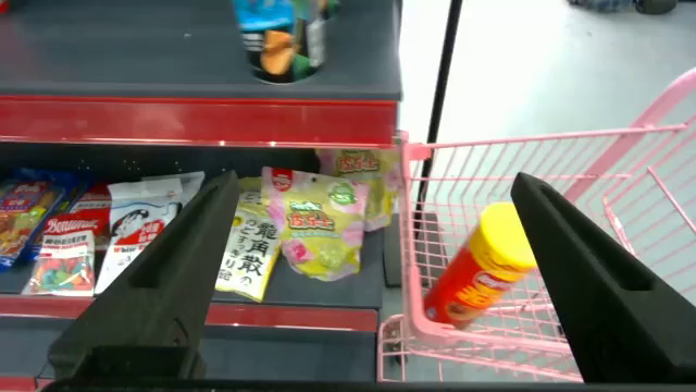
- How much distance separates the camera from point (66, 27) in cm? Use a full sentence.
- Relative to the camera, point (66, 27) sits at a depth of 42.4 centimeters.
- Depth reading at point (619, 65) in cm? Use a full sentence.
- As far as I can tell, point (619, 65) is 215.8 centimeters from the camera.
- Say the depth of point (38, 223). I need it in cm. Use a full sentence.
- From where the picture was taken, point (38, 223) is about 71.8 centimeters away.
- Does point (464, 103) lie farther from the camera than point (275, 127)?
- yes
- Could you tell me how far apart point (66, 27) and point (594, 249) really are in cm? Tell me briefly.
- Straight-line distance, point (66, 27) to point (594, 249): 55.5 centimeters.
